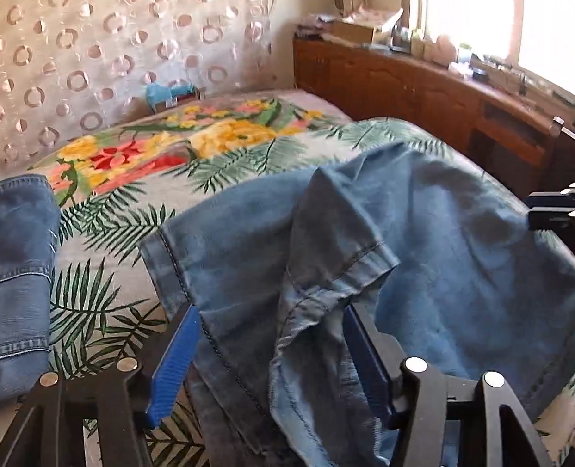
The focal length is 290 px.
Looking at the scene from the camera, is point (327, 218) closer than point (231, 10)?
Yes

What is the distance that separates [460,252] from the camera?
0.178 metres

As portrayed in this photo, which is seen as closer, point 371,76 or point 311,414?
point 311,414

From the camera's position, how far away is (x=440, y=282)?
16.3 centimetres

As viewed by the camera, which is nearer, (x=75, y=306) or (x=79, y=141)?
(x=75, y=306)

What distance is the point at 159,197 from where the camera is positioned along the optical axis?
269 millimetres

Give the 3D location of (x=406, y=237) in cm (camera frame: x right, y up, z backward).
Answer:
(8.1, -0.3, -18.4)

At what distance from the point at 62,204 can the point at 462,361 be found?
92.1 centimetres

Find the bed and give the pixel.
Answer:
(102, 298)

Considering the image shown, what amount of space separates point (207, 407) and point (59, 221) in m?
0.267

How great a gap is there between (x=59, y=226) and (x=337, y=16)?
2.178 meters

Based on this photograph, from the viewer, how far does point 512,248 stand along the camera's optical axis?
0.169 meters

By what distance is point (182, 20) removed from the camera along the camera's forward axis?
1337 mm

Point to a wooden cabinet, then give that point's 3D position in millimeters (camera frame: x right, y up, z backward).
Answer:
(416, 86), at (642, 722, -1169)

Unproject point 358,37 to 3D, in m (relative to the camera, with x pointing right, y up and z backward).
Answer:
(0.439, 1.164, -1.370)

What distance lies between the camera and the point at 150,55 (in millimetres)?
1387

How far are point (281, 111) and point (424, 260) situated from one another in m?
1.069

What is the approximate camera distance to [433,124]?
1188mm

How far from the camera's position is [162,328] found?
0.567 feet
